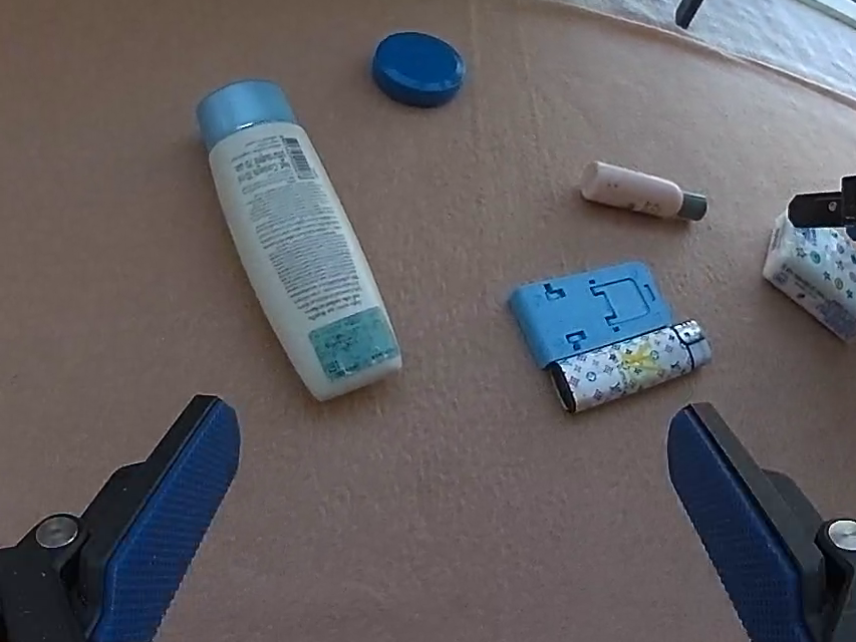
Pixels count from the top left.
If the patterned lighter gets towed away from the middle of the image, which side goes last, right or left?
Left.

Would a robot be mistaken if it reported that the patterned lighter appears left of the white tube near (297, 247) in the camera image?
Yes.

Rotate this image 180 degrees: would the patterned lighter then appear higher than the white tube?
Yes.

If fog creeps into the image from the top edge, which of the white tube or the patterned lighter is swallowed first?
The white tube.

